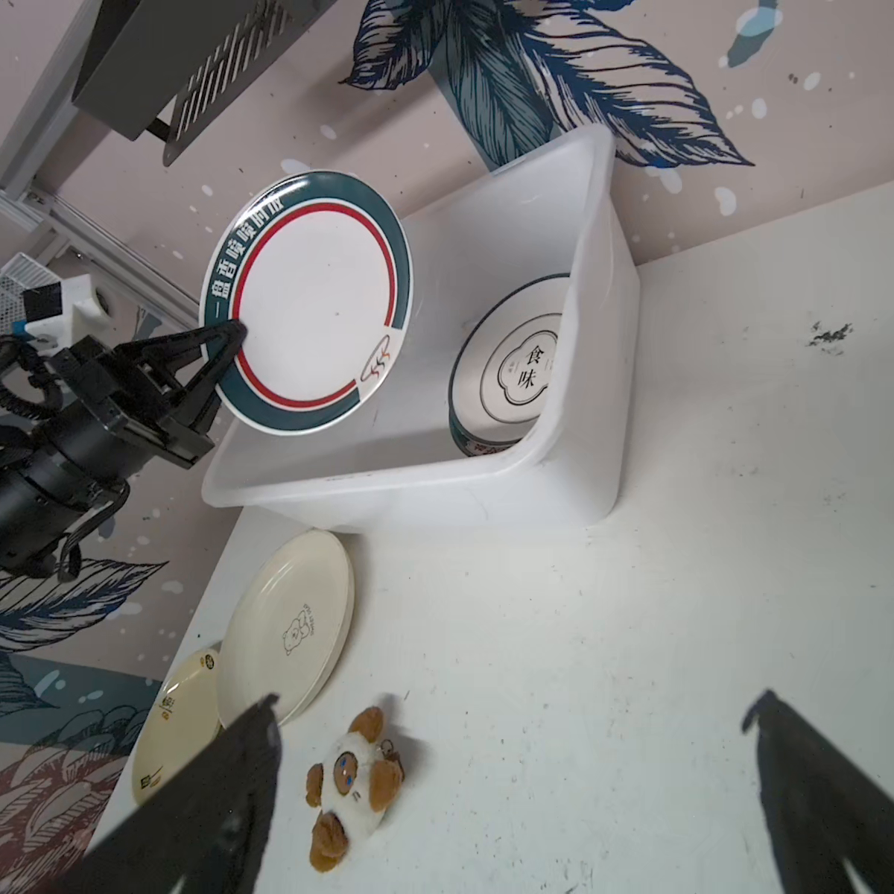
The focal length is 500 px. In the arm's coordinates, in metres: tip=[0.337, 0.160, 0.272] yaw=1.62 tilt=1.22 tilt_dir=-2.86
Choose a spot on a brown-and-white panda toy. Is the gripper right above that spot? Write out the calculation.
Brown-and-white panda toy: pixel (354, 784)
Where the gripper would land: (779, 817)
Error right in the picture ~ -0.283 m
Error up in the picture ~ 0.030 m
Picture right, in the arm's axes = (cos(yaw), sin(yaw)) = (cos(1.62), sin(1.62)) = (-0.049, 0.999)
Picture up, in the arm's axes = (-sin(yaw), cos(yaw)) = (-0.999, -0.049)
Move = error right * picture right + error up * picture up = -0.283 * (-0.049, 0.999) + 0.030 * (-0.999, -0.049) = (-0.016, -0.284) m
Target = tip + move = (0.337, 0.160) + (-0.016, -0.284) = (0.321, -0.124) m
Length of the move = sqrt((-0.016)**2 + (-0.284)**2) = 0.284 m
Lined up (within 0.02 m)? 0.284 >= 0.02, so no
